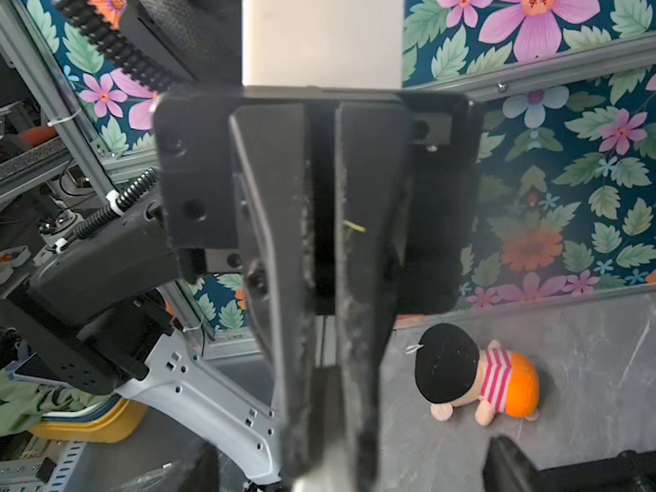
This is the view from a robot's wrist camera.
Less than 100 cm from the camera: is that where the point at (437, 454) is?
Yes
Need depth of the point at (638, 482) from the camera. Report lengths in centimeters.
Depth: 49.1 cm.
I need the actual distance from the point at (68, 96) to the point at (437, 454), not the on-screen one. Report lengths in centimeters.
Just about 70.5 cm.
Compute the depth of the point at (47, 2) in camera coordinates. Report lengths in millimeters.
Estimated at 533 mm.
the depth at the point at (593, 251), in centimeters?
Maybe 72.3 cm.
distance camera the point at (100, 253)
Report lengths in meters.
Maybe 0.302 m.
